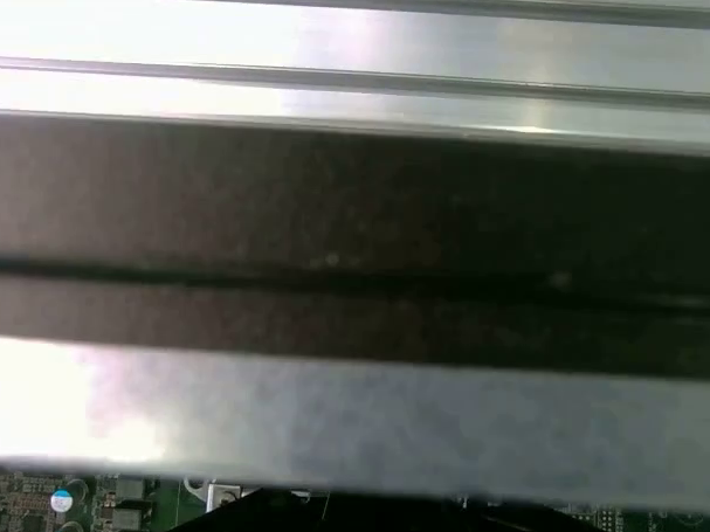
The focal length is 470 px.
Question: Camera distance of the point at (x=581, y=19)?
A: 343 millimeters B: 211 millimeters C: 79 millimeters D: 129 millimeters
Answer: B: 211 millimeters

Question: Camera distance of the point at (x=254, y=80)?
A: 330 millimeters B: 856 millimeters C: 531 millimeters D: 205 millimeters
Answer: D: 205 millimeters

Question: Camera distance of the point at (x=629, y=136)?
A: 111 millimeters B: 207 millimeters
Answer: B: 207 millimeters

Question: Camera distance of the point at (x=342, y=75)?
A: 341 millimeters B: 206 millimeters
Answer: B: 206 millimeters

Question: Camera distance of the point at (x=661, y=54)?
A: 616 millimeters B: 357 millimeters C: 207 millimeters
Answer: C: 207 millimeters

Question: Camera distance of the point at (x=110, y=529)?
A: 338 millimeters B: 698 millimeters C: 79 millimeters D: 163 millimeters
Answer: D: 163 millimeters

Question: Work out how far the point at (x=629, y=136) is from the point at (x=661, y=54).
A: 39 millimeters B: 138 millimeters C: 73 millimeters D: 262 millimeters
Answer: A: 39 millimeters

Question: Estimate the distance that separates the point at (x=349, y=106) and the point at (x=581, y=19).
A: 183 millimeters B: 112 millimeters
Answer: B: 112 millimeters

